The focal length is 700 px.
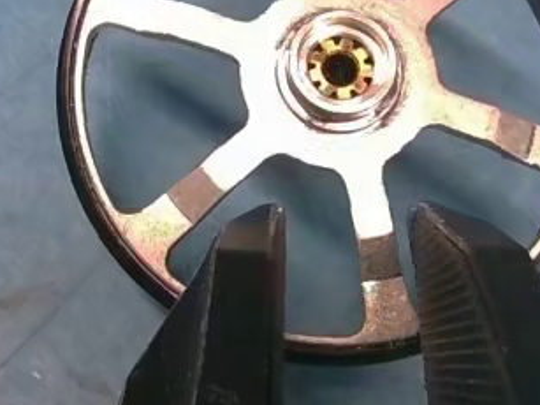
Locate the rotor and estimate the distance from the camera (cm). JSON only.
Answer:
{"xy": [335, 92], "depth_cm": 10.2}

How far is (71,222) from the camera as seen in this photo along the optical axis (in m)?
0.116

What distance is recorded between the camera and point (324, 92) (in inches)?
3.98

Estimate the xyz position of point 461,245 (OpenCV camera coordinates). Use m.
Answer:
(0.023, 0.005, 0.083)

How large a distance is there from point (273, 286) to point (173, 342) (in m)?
0.013

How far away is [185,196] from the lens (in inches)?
4.12

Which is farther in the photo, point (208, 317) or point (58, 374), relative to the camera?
point (58, 374)

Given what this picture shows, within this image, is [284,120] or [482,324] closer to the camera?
[482,324]

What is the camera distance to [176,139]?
0.125 m

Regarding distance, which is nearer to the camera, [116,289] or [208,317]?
[208,317]

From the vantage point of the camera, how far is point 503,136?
0.338ft

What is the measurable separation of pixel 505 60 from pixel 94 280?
9.7 centimetres

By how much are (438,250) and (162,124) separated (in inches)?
2.36

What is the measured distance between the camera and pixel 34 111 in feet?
0.408

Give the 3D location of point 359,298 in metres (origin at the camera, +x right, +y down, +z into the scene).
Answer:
(0.014, 0.015, 0.114)

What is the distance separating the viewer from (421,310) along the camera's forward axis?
93 mm

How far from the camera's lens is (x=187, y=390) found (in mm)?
67

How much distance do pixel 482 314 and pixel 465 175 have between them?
0.060 m
